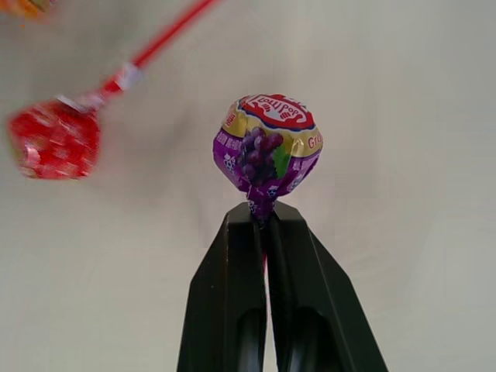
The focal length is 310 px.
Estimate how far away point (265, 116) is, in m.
0.087
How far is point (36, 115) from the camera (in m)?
0.132
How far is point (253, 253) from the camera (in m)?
0.071
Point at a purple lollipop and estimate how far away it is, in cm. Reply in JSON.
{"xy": [268, 151], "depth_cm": 8.3}
